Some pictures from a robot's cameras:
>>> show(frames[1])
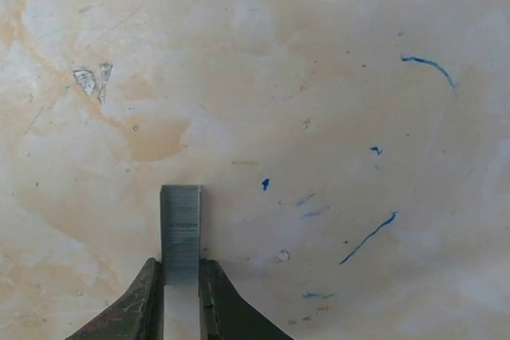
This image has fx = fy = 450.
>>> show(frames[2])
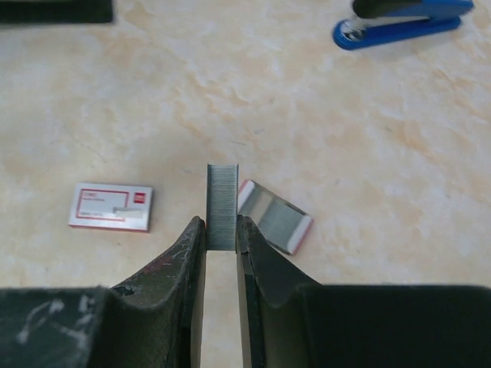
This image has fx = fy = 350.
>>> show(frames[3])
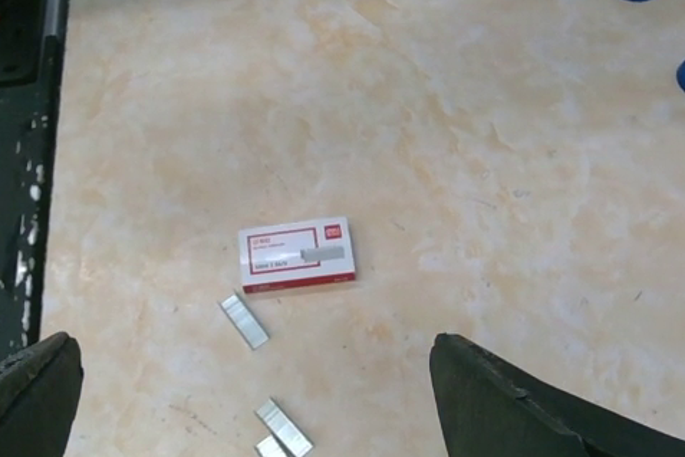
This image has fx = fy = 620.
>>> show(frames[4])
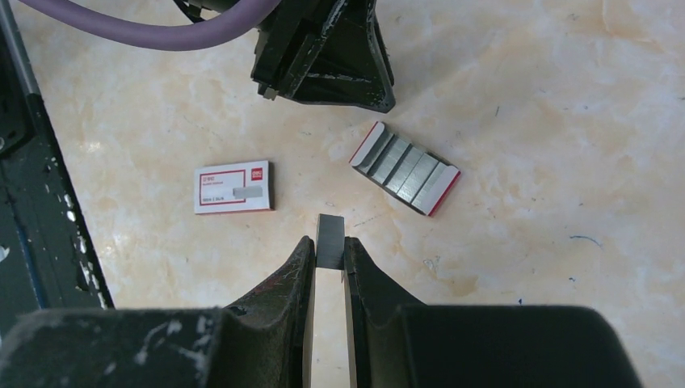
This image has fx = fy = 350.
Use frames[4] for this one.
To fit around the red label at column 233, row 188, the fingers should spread 0.040 meters.
